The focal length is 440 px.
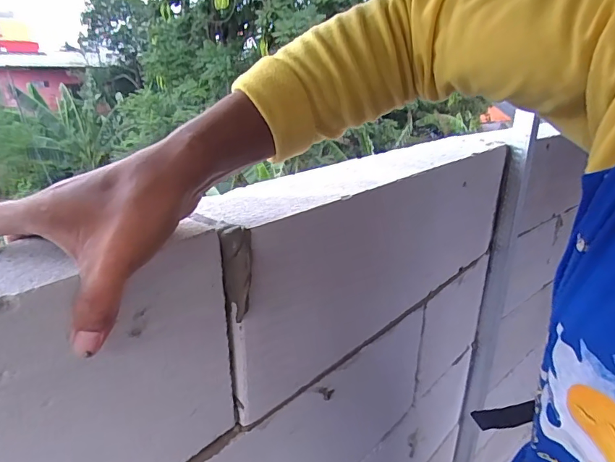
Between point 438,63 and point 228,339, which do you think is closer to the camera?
point 438,63

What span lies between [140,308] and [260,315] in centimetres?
11.2

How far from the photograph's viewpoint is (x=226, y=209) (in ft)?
1.297

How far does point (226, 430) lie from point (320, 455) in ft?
0.618

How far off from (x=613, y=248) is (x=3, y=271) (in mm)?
351

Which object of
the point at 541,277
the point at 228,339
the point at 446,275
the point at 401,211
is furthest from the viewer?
the point at 541,277

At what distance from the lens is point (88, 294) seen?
10.23 inches

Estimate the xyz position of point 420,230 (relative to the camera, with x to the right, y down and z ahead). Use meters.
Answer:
(0.152, 0.000, 0.593)

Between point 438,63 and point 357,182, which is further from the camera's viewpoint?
point 357,182

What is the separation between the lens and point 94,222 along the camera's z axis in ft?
0.891

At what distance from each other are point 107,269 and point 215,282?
0.102 metres

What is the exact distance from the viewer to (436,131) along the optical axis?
0.810 m

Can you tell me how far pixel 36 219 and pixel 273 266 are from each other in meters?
0.182

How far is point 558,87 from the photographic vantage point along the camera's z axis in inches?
10.75

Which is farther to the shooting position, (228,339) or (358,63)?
(228,339)

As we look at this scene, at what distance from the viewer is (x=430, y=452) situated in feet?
2.835

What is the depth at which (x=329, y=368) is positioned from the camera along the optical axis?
19.67 inches

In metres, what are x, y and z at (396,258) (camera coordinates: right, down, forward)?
(0.114, 0.035, 0.563)

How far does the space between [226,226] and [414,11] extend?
0.717 ft

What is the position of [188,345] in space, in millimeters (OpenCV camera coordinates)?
(-95, 91, 348)

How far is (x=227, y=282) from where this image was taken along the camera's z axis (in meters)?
0.363

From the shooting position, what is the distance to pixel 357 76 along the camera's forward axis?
34.2 centimetres

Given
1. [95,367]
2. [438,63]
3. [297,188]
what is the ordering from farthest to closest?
[297,188] → [438,63] → [95,367]
